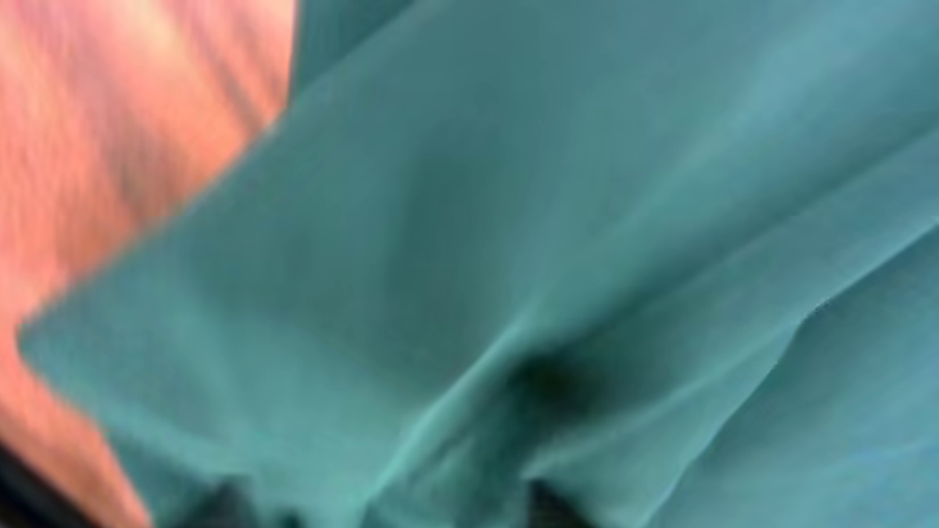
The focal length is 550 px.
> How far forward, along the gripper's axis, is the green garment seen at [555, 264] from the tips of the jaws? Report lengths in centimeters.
2.5 cm
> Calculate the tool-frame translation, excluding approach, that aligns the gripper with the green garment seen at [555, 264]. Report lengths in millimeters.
right: 30 mm; up: 35 mm
